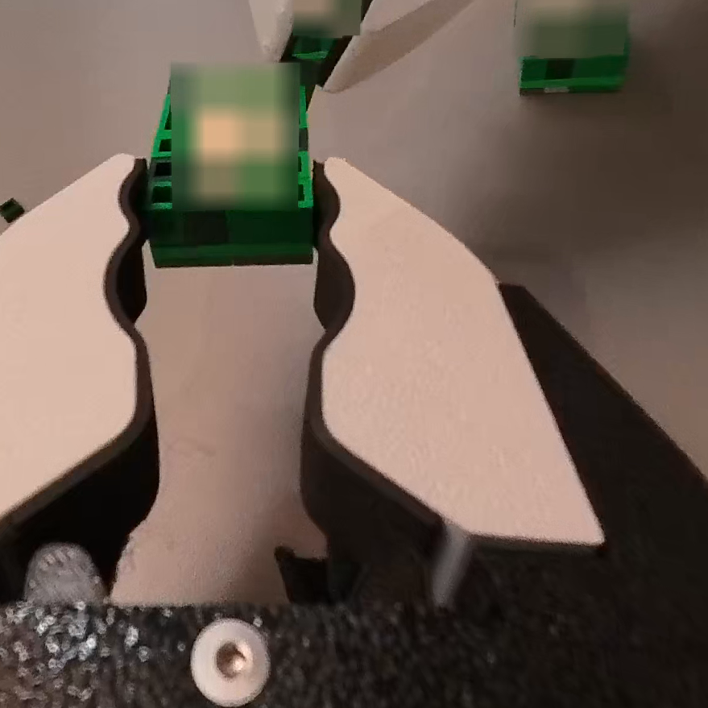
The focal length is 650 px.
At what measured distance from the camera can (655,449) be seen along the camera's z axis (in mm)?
82

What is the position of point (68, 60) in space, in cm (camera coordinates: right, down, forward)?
(-13.8, -14.3, 27.5)

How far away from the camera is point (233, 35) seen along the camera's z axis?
0.272m

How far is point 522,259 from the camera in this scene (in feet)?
0.659

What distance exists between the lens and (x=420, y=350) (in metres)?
0.088

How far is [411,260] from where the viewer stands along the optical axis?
0.101 m

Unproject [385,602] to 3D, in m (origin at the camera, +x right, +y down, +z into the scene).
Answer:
(0.002, 0.021, 0.066)

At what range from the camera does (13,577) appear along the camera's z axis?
65mm

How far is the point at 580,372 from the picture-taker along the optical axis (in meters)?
0.089

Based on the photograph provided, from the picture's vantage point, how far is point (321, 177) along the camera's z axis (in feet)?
0.380

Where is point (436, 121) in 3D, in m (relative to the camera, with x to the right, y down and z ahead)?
(0.029, -0.086, 0.233)

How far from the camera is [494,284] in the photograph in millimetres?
99
